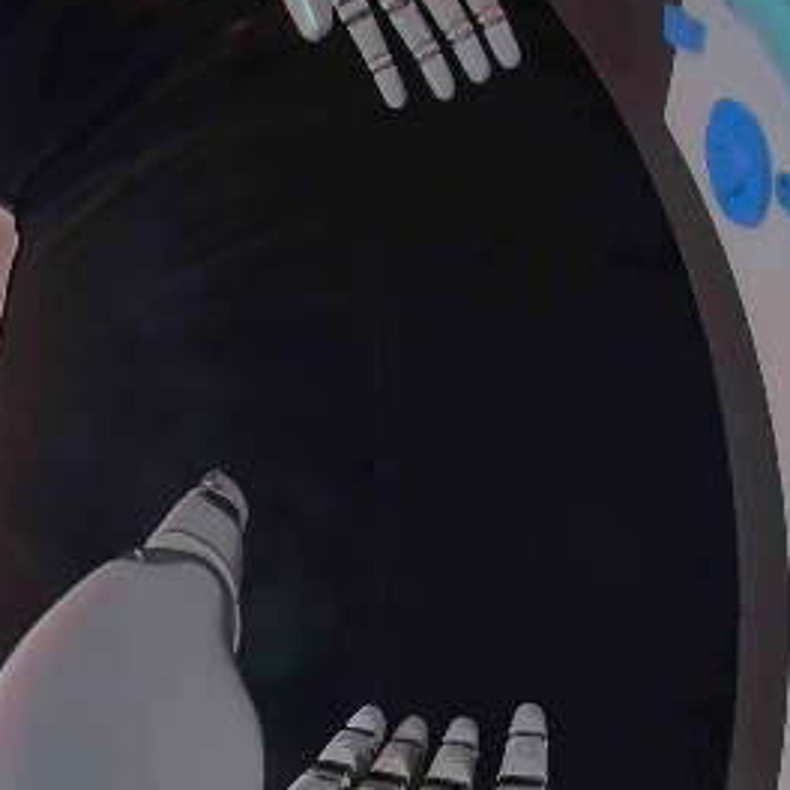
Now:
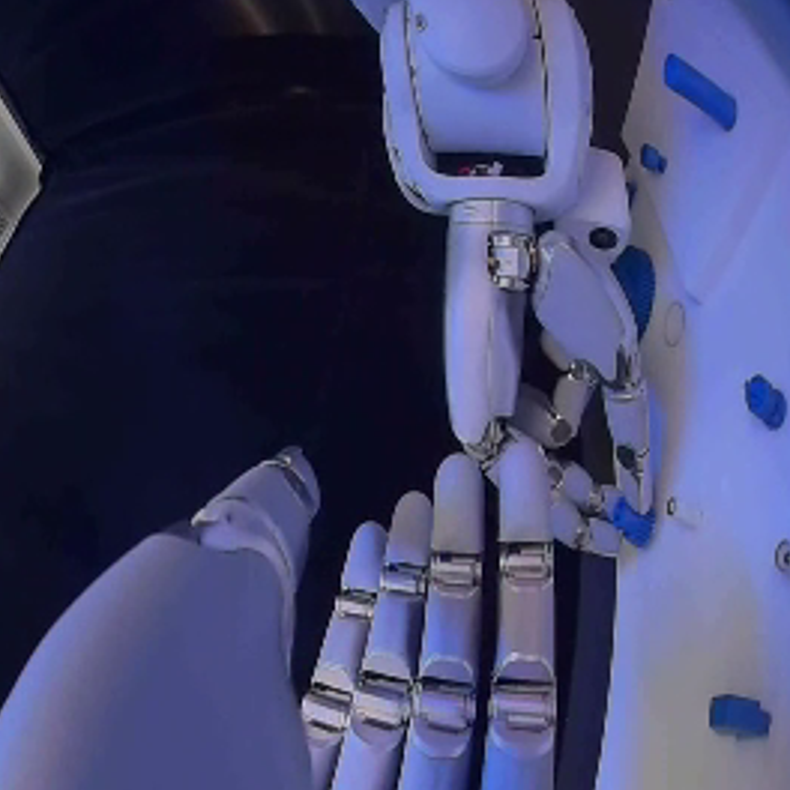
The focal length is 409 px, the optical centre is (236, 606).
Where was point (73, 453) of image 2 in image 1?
[122, 490]
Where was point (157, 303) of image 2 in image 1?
[165, 306]
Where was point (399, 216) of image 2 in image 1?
[389, 112]
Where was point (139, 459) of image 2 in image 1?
[189, 475]
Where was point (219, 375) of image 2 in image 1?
[249, 357]
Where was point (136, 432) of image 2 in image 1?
[179, 448]
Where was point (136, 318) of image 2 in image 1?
[148, 329]
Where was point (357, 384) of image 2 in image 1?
[396, 314]
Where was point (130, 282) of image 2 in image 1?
[132, 295]
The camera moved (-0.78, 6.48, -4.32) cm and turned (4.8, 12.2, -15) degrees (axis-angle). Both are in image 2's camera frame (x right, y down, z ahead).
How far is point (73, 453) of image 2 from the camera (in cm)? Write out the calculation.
Same point in image 1: (122, 490)
Lens distortion: too large to triangulate
Estimated depth: about 90.2 cm
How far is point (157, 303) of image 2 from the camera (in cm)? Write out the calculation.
Same point in image 1: (165, 306)
Lens distortion: too large to triangulate
Estimated depth: about 93.7 cm
